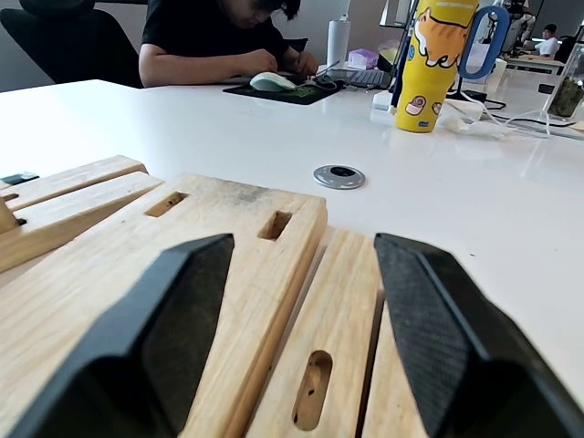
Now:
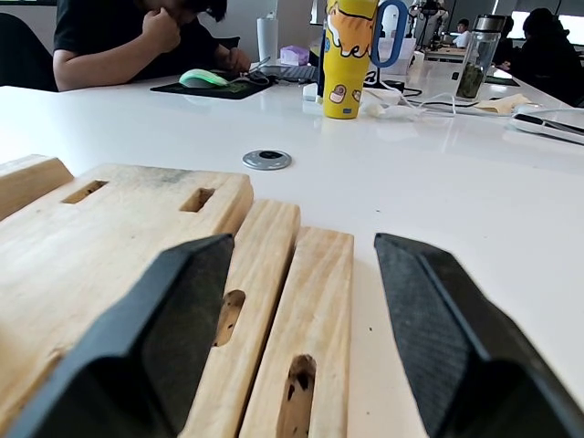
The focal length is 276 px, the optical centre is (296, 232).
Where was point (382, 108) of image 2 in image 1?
[465, 123]
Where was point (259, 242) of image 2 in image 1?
[342, 286]
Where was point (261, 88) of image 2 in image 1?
[328, 93]
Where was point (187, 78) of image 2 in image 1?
[258, 81]
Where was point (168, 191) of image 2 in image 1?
[246, 211]
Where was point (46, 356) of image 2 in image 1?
hidden
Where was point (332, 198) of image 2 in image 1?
[414, 231]
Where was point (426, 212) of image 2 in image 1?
[531, 262]
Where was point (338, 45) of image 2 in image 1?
[423, 53]
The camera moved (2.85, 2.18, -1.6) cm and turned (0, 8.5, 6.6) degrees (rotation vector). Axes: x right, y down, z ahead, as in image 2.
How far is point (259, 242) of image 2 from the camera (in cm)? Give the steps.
In image 1: (342, 286)
Lens distortion: small
With the camera's turn undone = (342, 286) rotated by (0, -8.5, -6.6) degrees = (307, 282)
Disparity in x = 307 - 259 = 48 px
Pixels from centre = 307 - 296 = 11 px
Depth = (focal length * move right - pixels from centre * move ahead) / disparity = (276 * 2.85 - 11 * (-1.6)) / 48 = (786.6 - (-17.6)) / 48 = 804.2 / 48 = 16.8 cm
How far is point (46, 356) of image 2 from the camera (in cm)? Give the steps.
In image 1: hidden, so can't triangulate
Estimated depth ≈ 10.2 cm
